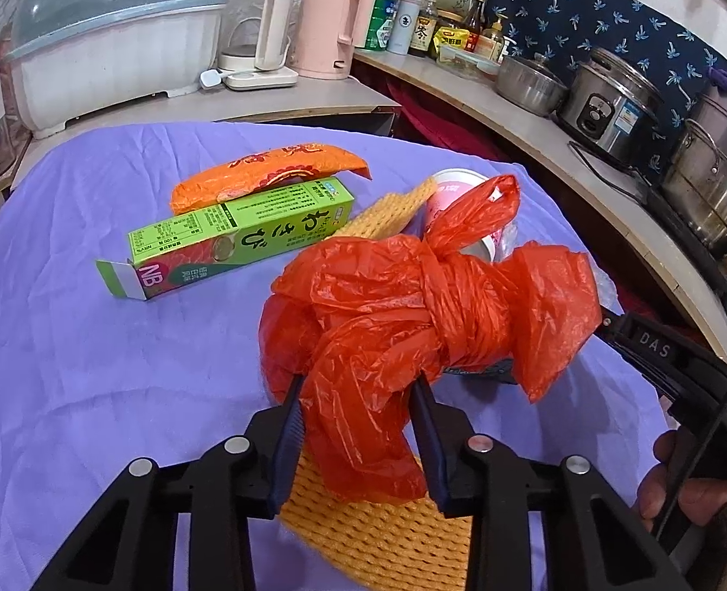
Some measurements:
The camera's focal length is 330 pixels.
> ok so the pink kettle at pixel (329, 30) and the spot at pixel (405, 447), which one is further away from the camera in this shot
pink kettle at pixel (329, 30)
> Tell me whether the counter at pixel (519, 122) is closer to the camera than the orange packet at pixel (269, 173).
no
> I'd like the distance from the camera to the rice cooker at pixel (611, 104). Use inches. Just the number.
19.7
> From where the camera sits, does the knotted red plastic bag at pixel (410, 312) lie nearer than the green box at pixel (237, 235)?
yes
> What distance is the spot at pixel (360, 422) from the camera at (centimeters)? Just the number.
9.9
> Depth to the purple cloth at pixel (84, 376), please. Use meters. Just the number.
0.131
